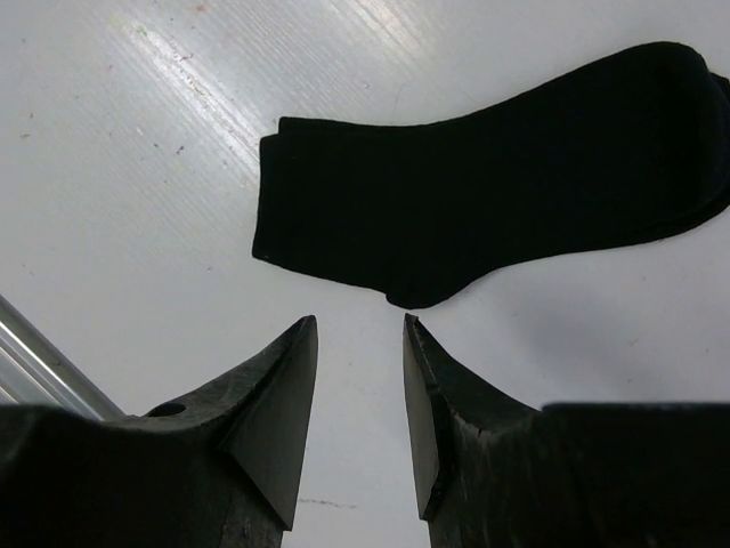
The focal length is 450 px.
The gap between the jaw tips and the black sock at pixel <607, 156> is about 17 cm.
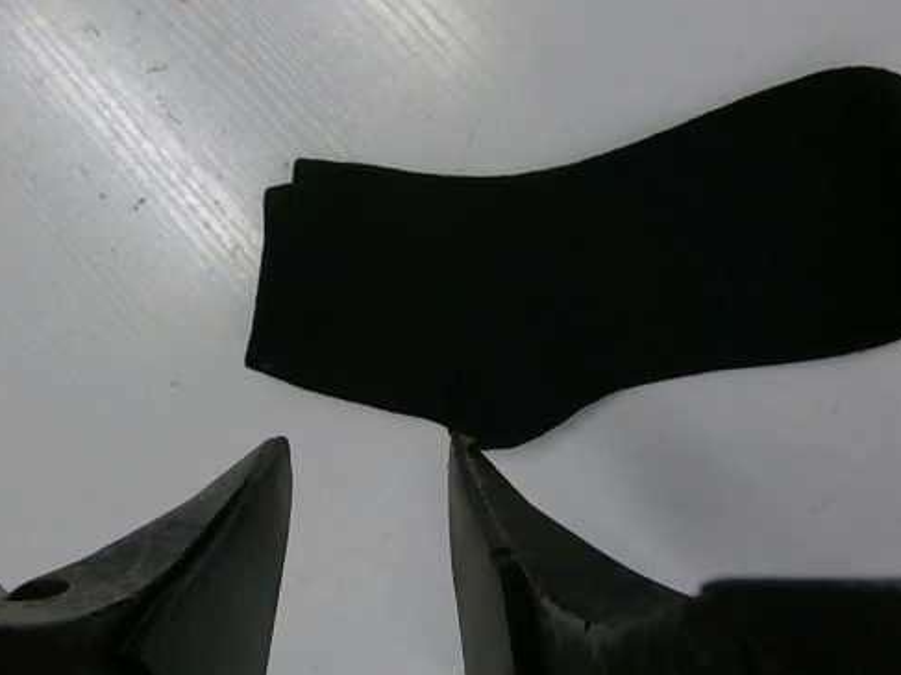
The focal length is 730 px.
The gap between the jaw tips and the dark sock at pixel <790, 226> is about 19 cm.
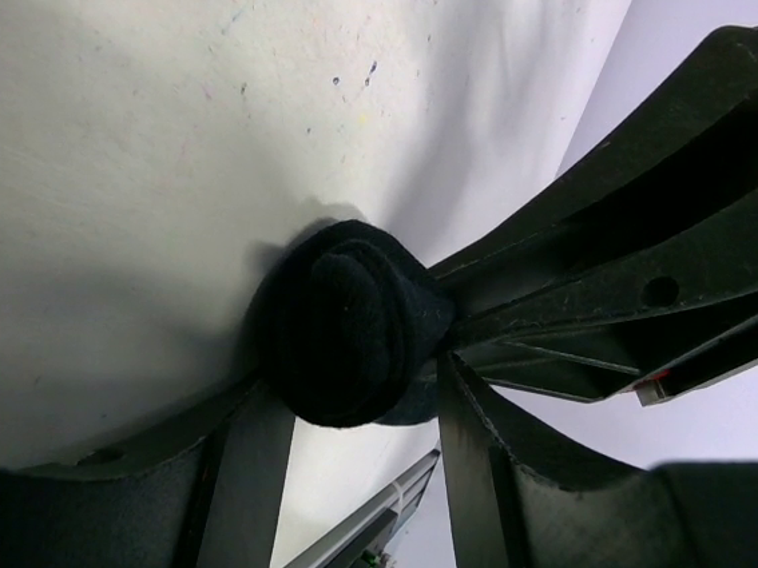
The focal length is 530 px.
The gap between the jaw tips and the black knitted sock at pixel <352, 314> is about 3 cm.
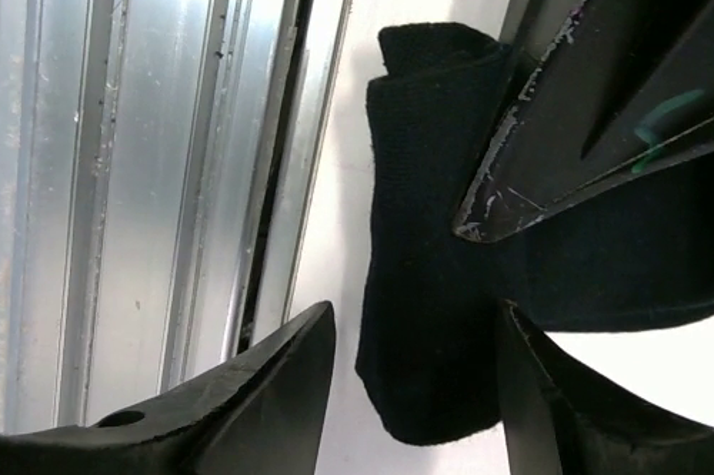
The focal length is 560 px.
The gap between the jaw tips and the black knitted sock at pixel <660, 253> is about 9 cm.
